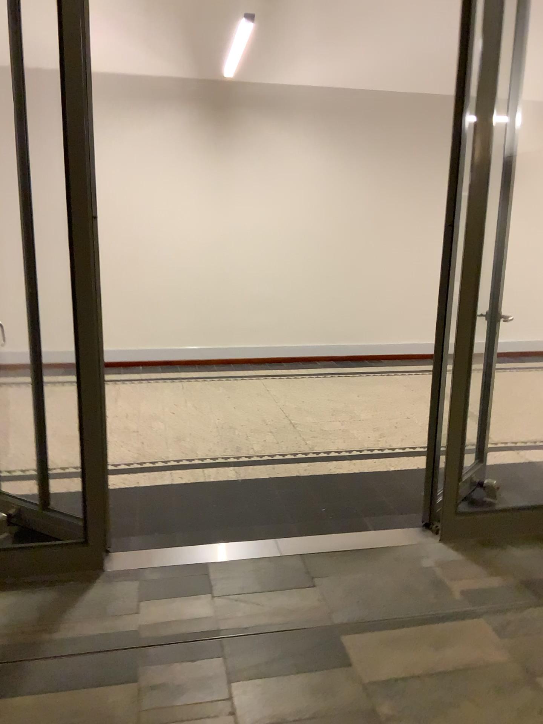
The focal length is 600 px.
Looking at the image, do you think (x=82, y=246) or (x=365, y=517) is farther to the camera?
(x=365, y=517)

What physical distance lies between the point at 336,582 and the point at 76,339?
60.8 inches

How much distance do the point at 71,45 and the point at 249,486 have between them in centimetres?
245

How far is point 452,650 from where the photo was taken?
226 centimetres

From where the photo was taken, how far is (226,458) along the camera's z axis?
3992 mm

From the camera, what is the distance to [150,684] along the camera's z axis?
2.04 meters

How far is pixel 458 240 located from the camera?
282cm

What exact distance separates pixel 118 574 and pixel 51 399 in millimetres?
1265

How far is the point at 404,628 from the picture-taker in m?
2.37

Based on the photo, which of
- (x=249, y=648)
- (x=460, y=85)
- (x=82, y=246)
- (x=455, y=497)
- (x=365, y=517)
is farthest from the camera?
(x=365, y=517)

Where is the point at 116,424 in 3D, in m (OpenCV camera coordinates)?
(-1.15, 0.52, 4.49)

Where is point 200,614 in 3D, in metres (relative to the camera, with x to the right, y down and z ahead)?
(-0.28, 1.04, 2.40)

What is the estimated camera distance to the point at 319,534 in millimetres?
3049

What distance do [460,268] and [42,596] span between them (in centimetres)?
234

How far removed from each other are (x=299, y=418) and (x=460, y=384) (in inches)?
79.4

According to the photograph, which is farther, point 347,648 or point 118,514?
point 118,514

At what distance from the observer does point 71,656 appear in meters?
2.15

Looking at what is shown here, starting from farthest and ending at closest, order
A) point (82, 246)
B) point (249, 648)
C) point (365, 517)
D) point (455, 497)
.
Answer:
point (365, 517) → point (455, 497) → point (82, 246) → point (249, 648)

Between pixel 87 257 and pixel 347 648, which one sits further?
pixel 87 257

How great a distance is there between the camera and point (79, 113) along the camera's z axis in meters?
2.41

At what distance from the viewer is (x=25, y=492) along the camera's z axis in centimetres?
342

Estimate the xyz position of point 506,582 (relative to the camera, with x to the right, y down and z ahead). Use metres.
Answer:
(1.05, 1.02, 2.69)

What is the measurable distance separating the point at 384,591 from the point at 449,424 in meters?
0.84
